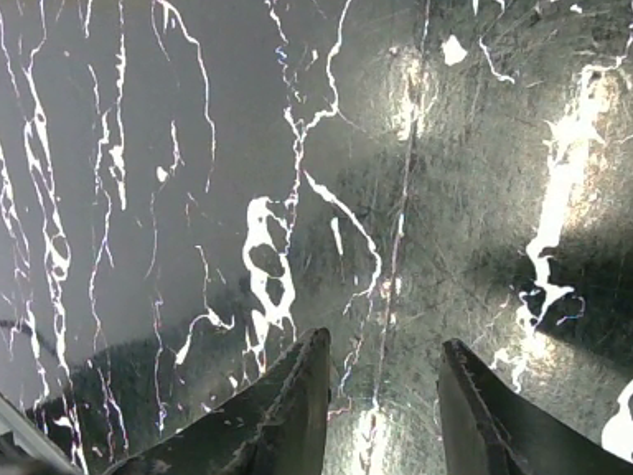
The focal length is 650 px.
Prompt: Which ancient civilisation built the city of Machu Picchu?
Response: The Inca

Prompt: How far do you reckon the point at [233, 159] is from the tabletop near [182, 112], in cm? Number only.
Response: 3.0

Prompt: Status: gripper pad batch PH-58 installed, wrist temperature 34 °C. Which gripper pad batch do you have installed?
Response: The installed gripper pad batch is PH-58.

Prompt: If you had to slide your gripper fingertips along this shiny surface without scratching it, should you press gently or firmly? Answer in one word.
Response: Gently

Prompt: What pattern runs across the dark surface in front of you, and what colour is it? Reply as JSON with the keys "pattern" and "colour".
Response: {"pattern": "irregular veins", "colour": "white"}

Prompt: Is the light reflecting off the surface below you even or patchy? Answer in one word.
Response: Patchy

